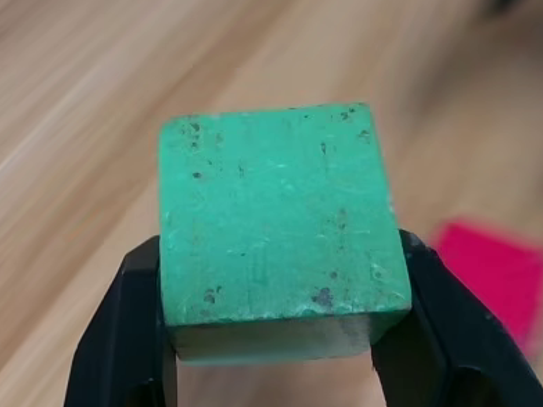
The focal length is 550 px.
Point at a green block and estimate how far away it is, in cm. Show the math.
Pixel: (283, 227)
Endpoints: (159, 245), (397, 225)
Size in pixels = sqrt((397 - 159)^2 + (245 - 225)^2) = 239 px
Physical size: about 3.9 cm
Distance = focal length * physical size / size in pixels = 550 * 3.9 / 239 = 9.0 cm
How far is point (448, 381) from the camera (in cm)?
7.9
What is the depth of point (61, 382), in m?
0.227
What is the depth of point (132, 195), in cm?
28.2
